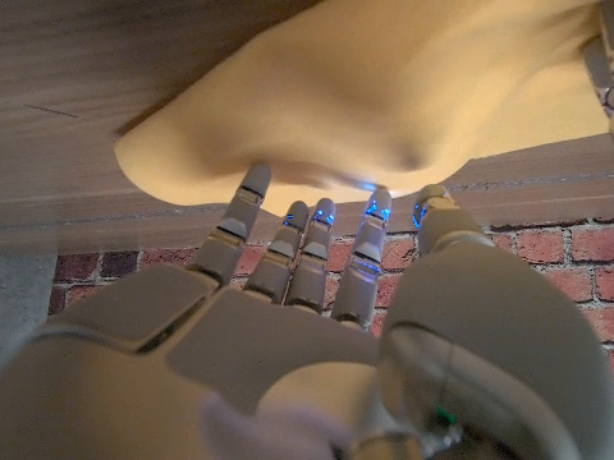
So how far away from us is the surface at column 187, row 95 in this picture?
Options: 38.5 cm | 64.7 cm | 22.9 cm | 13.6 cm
13.6 cm
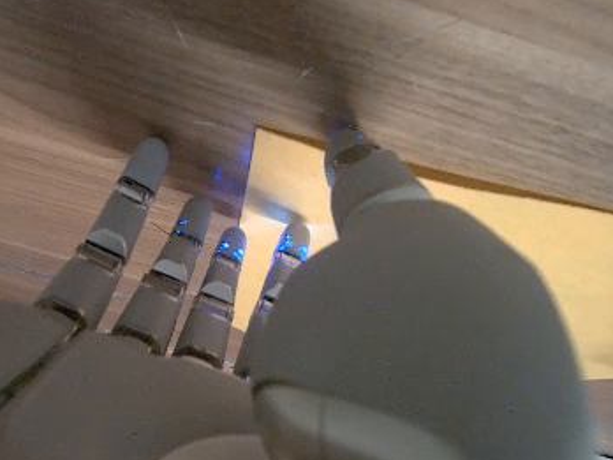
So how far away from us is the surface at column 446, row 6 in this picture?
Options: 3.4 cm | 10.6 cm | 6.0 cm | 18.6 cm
10.6 cm
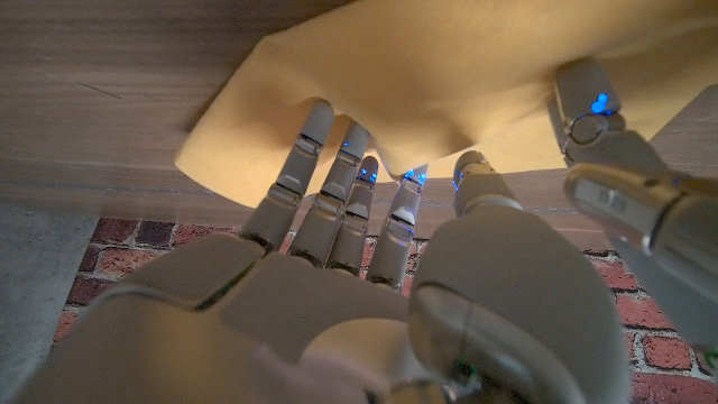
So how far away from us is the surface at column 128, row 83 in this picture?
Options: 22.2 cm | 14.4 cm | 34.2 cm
14.4 cm
